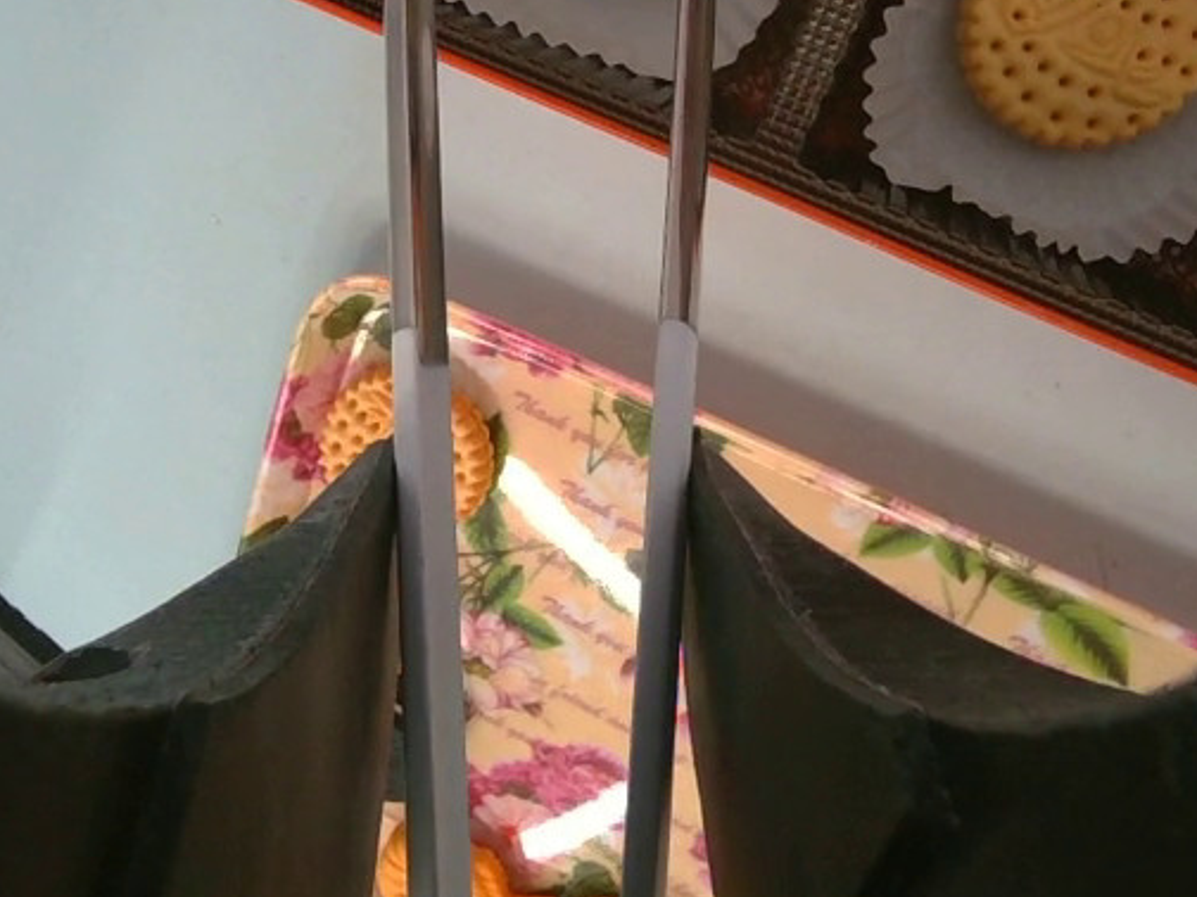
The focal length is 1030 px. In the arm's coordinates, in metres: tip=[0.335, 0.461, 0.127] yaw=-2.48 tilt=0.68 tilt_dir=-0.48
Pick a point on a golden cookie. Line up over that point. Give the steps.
Golden cookie: at (1096, 10)
Where the gripper would land: (687, 296)
Offset right in the picture ~ 0.079 m
Offset up in the picture ~ 0.065 m
Picture right, in the arm's axes = (cos(yaw), sin(yaw)) = (cos(-2.48), sin(-2.48)) = (-0.789, -0.614)
Picture up, in the arm's axes = (-sin(yaw), cos(yaw)) = (0.614, -0.789)
Move = offset right * picture right + offset up * picture up = 0.079 * (-0.789, -0.614) + 0.065 * (0.614, -0.789) = (-0.022, -0.100) m
Goal = tip + move = (0.335, 0.461) + (-0.022, -0.100) = (0.313, 0.361) m
Length of the move = sqrt((-0.022)**2 + (-0.100)**2) = 0.102 m
Lined up before moving (within 0.02 m)? 0.102 >= 0.02, so no
